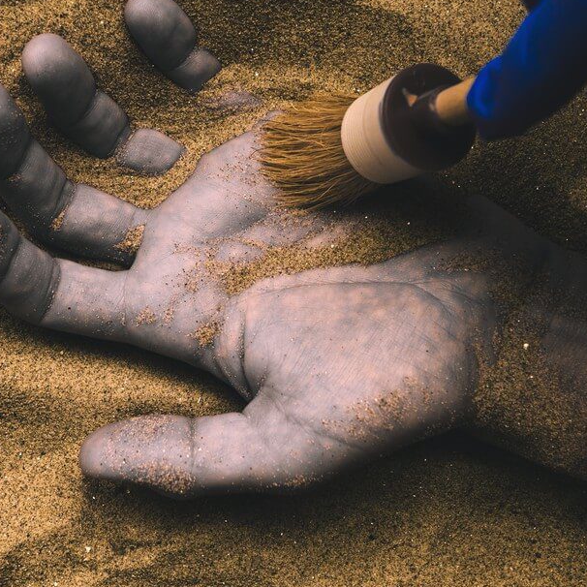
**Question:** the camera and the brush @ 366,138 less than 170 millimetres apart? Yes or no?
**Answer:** No.

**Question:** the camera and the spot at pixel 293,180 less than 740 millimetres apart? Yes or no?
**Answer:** Yes.

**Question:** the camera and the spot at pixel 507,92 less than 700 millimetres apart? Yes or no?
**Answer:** Yes.

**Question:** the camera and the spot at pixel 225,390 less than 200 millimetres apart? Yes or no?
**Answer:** No.

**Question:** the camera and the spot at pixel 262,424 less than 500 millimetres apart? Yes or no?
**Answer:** Yes.

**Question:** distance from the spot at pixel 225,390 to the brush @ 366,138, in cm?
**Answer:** About 11.9 centimetres, straight-line.

